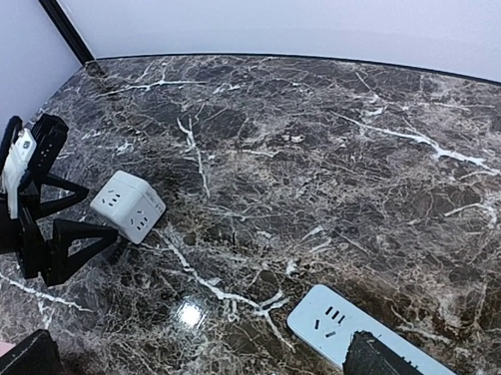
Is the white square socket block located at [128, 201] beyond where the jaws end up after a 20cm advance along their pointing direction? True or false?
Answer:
True.
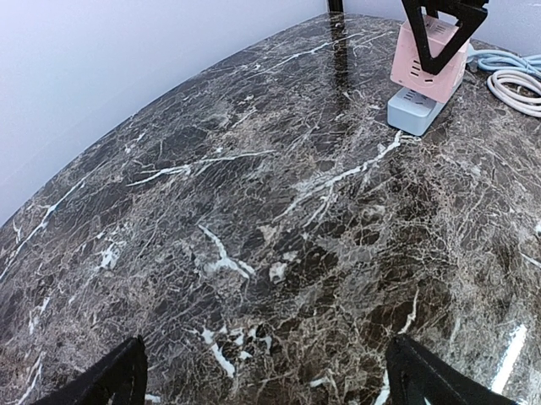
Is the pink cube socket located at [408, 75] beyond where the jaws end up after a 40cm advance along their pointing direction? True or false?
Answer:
False.
